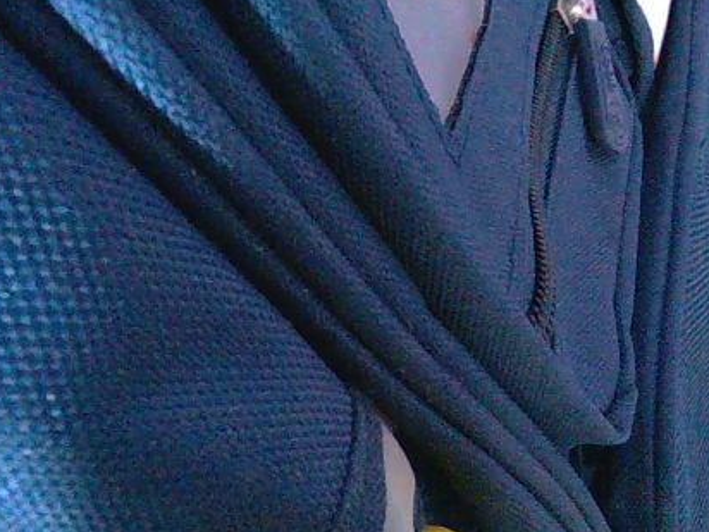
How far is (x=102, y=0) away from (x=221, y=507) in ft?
0.15

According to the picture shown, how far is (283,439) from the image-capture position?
61mm

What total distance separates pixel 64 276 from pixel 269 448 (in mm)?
23

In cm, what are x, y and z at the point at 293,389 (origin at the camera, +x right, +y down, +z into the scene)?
(-0.6, 1.2, 6.5)

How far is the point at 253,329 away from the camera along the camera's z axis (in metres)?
0.07

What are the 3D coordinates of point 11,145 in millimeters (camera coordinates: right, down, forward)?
(-26, -9, 53)

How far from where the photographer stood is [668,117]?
0.721 feet

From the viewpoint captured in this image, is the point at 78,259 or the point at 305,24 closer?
the point at 78,259

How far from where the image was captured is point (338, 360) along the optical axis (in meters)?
0.08

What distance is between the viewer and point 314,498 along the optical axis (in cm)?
6.0

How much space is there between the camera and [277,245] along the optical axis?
0.07 meters

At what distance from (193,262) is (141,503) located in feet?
0.07

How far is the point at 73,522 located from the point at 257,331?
0.074 ft

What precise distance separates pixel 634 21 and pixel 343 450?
197mm

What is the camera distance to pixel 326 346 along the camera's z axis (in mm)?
77

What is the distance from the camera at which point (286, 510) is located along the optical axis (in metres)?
0.06

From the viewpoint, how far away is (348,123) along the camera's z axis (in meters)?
0.08

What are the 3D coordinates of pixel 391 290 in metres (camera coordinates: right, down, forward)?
(0.005, 0.003, 0.085)

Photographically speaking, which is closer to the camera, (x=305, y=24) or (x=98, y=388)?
(x=98, y=388)
